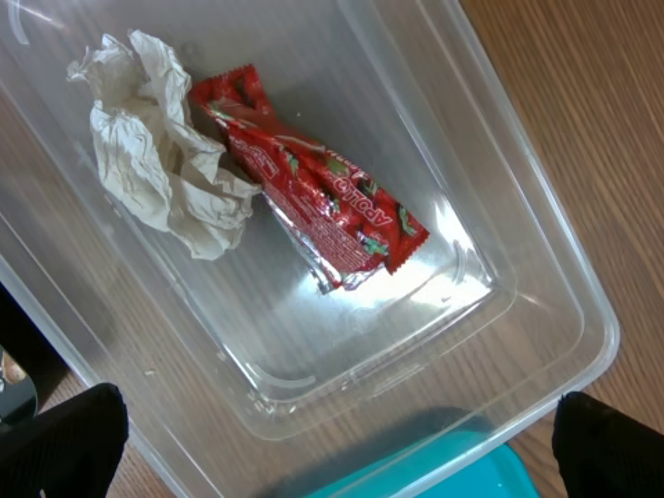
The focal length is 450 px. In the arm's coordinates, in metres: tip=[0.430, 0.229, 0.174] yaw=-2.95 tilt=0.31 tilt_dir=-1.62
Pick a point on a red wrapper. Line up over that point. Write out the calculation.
Red wrapper: at (357, 234)
Where the gripper would land: (319, 268)
Error right in the picture: about 0.018 m
Error up in the picture: about 0.021 m
Picture right, in the arm's axes = (cos(yaw), sin(yaw)) = (cos(-2.95), sin(-2.95)) = (-0.982, -0.190)
Picture up, in the arm's axes = (-sin(yaw), cos(yaw)) = (0.190, -0.982)
Move = error right * picture right + error up * picture up = 0.018 * (-0.982, -0.190) + 0.021 * (0.190, -0.982) = (-0.014, -0.024) m
New position = tip + move = (0.430, 0.229) + (-0.014, -0.024) = (0.416, 0.205) m
Distance to move = sqrt((-0.014)^2 + (-0.024)^2) = 0.028 m
Lined up to begin with (within 0.02 m)? 0.028 >= 0.02, so no
